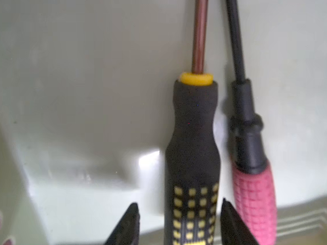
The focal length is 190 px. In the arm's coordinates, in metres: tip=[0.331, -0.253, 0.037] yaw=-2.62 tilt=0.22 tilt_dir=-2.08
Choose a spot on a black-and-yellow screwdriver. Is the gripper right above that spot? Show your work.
Black-and-yellow screwdriver: pixel (190, 160)
Where the gripper would land: (183, 206)
Offset right in the image ~ 0.003 m
Offset up in the image ~ 0.027 m
Image right, in the arm's axes = (cos(yaw), sin(yaw)) = (cos(-2.62), sin(-2.62)) = (-0.867, -0.498)
Image up, in the arm's axes = (-sin(yaw), cos(yaw)) = (0.498, -0.867)
Move = offset right * image right + offset up * image up = 0.003 * (-0.867, -0.498) + 0.027 * (0.498, -0.867) = (0.011, -0.025) m
New position = tip + move = (0.331, -0.253) + (0.011, -0.025) = (0.342, -0.278) m
Length of the move = sqrt(0.011**2 + (-0.025)**2) = 0.027 m
Lined up (within 0.02 m)? 0.027 >= 0.02, so no
